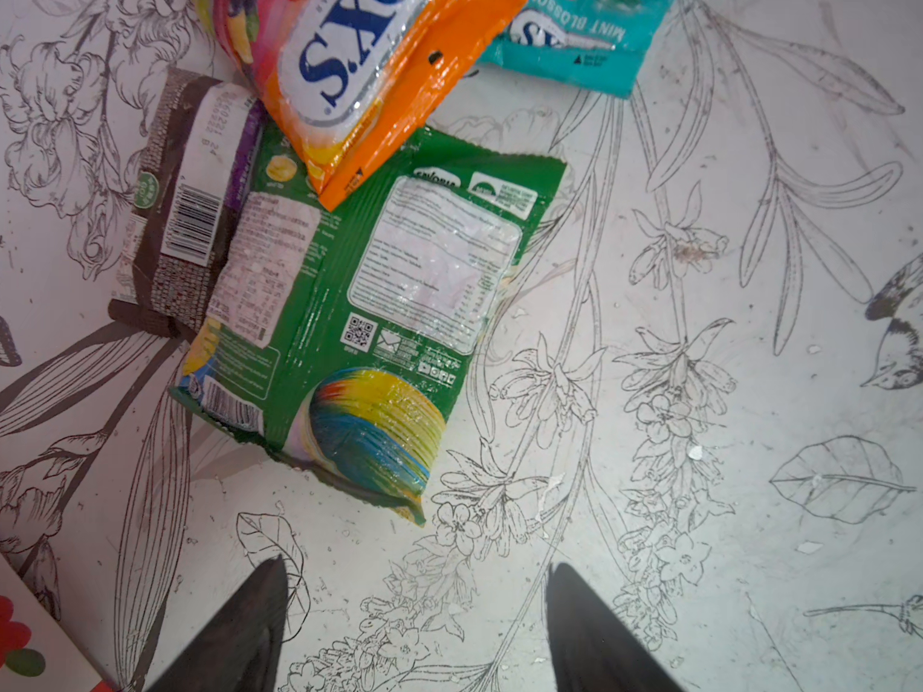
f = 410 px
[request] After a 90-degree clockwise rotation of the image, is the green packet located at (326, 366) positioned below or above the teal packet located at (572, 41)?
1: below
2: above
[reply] 2
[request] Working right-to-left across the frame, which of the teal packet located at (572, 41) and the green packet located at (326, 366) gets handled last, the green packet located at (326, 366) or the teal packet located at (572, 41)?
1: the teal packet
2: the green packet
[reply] 2
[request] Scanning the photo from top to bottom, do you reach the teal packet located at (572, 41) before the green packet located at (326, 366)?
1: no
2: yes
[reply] 2
